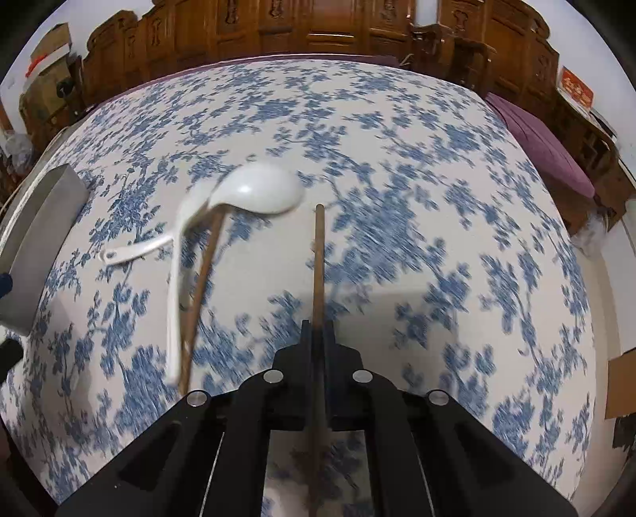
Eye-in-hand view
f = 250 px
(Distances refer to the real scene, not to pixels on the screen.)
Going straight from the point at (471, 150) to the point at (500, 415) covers 264 millimetres.
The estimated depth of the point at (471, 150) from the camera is 217 millimetres.
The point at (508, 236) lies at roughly 161 millimetres from the camera.
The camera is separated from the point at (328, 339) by 104 millimetres.
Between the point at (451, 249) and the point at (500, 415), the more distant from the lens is the point at (451, 249).
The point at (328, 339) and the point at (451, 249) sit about 111 millimetres from each other.
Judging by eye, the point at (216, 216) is 167 millimetres from the camera.
